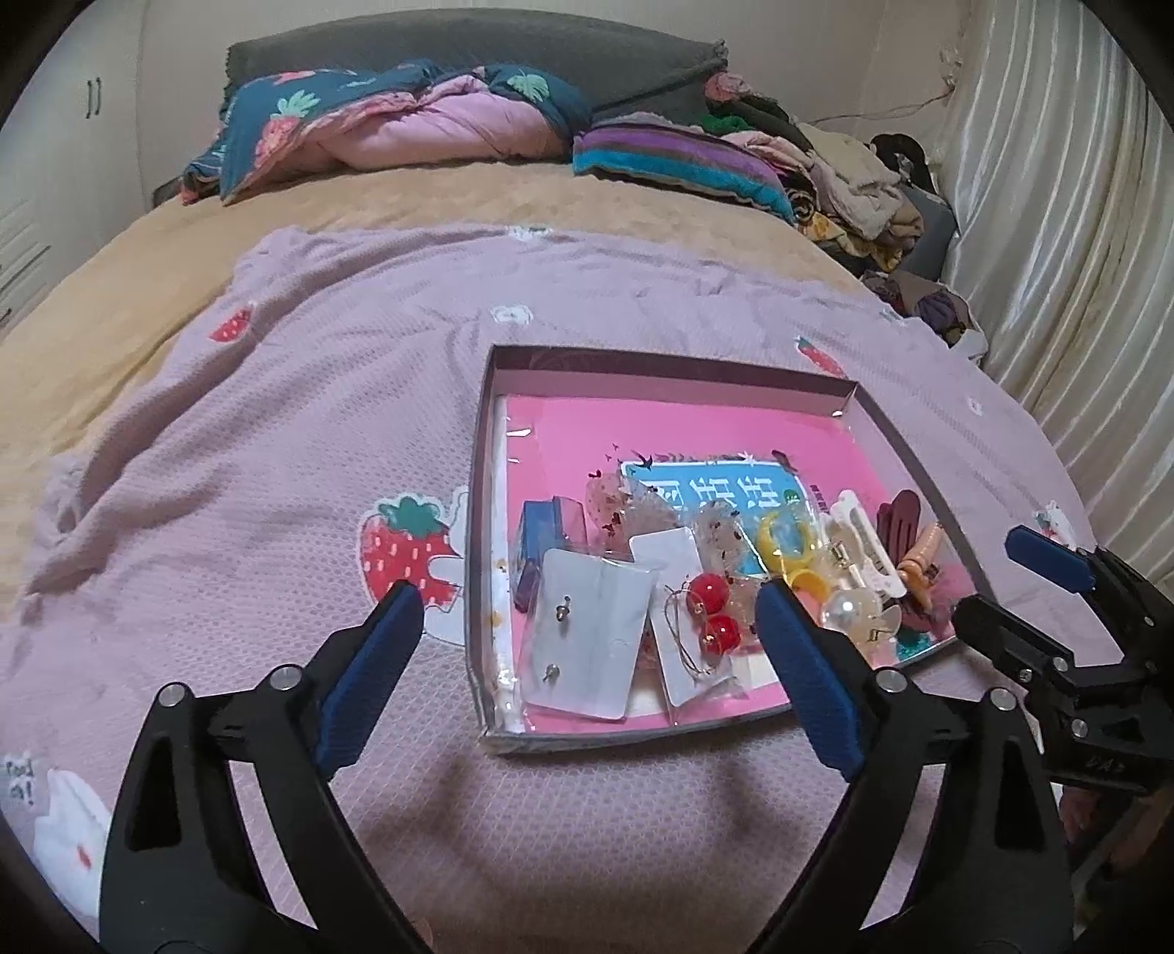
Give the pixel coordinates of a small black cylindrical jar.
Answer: Not visible
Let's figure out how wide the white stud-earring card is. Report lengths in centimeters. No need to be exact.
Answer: 4 cm
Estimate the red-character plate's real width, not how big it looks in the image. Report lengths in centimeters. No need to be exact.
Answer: Not in the image
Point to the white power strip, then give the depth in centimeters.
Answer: White power strip not found
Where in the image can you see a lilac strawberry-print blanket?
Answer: (294, 412)
